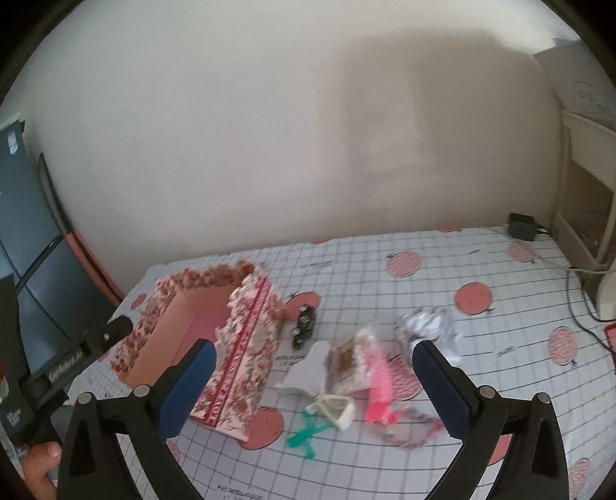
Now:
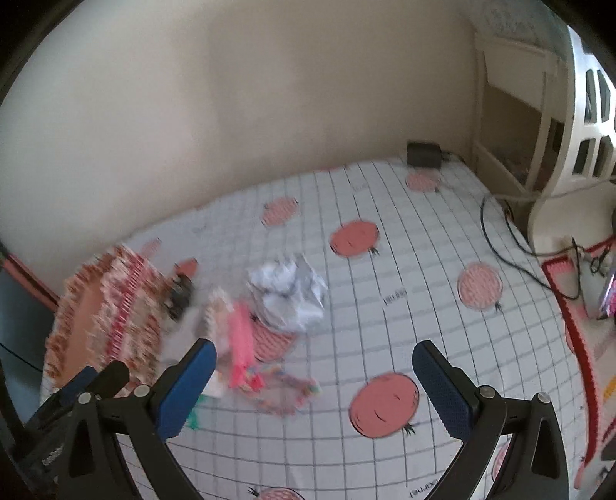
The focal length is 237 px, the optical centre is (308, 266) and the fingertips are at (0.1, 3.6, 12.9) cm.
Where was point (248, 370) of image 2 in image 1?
[389, 406]
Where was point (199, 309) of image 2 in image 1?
[329, 344]
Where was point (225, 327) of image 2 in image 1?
[369, 365]
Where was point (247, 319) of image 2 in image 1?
[385, 359]
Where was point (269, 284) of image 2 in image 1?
[420, 331]
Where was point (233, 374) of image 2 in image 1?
[374, 410]
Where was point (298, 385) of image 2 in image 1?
[432, 422]
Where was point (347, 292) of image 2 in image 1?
[470, 343]
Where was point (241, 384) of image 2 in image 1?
[382, 419]
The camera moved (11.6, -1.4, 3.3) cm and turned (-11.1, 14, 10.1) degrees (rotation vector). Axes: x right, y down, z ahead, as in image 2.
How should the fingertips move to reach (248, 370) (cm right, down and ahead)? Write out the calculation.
In image 1: (389, 406)
Lens distortion: too large to triangulate
Depth by eye ≈ 22.2 cm
Right of the camera ≈ -6.3 cm
Down from the camera ≈ 10.8 cm
From the fingertips = (right, down, depth) - fingertips = (-6.3, 10.8, 22.2) - (0.1, 3.6, 12.9) = (-6.4, 7.2, 9.3) cm
Is that point where the fingertips would close? no
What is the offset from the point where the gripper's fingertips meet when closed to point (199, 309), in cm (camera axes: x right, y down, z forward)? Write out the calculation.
In image 1: (329, 344)
Lens distortion: too large to triangulate
Depth by eye ≈ 30.5 cm
Right of the camera ≈ -15.5 cm
Down from the camera ≈ 6.2 cm
From the fingertips = (right, down, depth) - fingertips = (-15.5, 6.2, 30.5) - (0.1, 3.6, 12.9) = (-15.6, 2.6, 17.6) cm
Is that point where the fingertips would close? no
